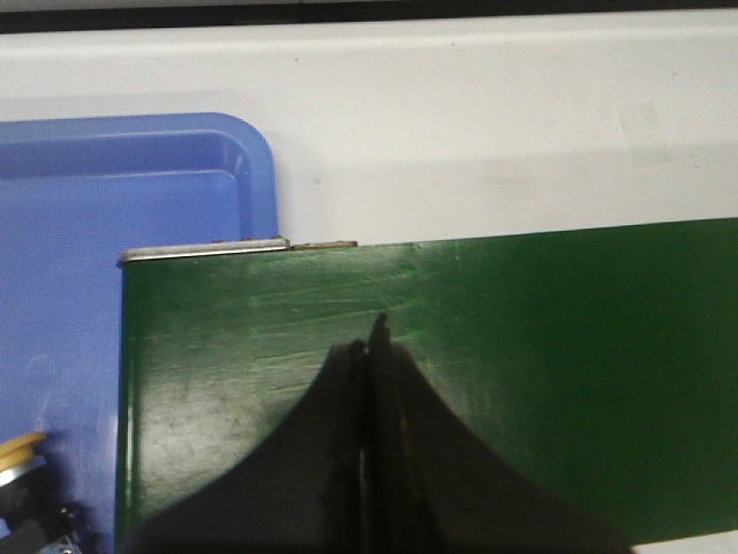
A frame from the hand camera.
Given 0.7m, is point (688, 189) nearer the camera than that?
Yes.

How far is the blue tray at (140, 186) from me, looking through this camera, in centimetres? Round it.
Roughly 34cm.

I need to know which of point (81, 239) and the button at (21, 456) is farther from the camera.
Point (81, 239).

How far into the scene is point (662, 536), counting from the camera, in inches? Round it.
Roughly 10in.

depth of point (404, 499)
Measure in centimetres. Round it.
Roughly 7cm.

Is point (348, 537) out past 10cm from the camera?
No.

